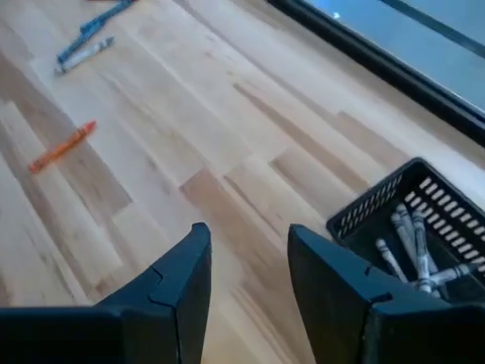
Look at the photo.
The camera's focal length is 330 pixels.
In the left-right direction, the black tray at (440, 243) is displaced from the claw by 19.0 cm to the right.
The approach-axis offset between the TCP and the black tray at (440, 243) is 16.8 cm.
